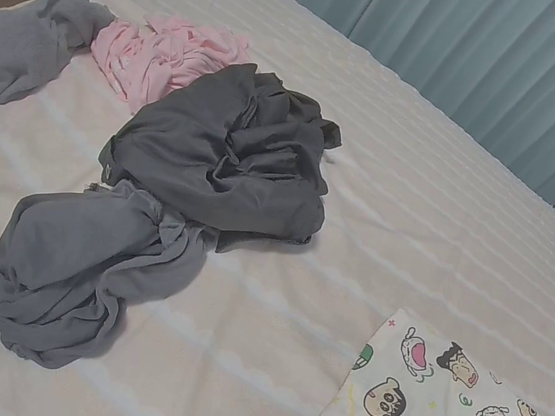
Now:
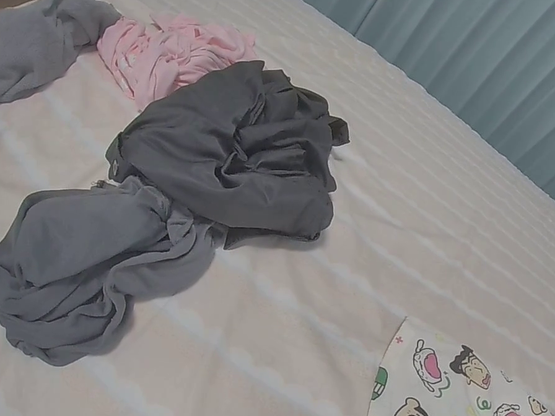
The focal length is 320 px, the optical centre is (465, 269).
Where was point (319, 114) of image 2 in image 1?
[312, 117]
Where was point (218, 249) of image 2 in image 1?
[209, 252]
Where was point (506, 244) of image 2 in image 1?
[498, 247]
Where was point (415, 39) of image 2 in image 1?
[409, 41]
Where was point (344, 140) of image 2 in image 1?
[336, 143]
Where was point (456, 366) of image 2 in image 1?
[443, 362]
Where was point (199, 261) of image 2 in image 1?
[191, 264]
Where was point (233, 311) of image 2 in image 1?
[224, 314]
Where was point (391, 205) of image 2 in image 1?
[383, 208]
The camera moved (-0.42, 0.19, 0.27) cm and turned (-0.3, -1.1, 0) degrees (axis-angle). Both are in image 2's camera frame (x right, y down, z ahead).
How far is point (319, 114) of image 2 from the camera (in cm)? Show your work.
Match in image 1: (312, 117)
Lens distortion: too large to triangulate
Depth ≈ 38.6 cm
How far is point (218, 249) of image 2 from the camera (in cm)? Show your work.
Match in image 1: (209, 252)
Lens distortion: too large to triangulate
Depth ≈ 26.1 cm
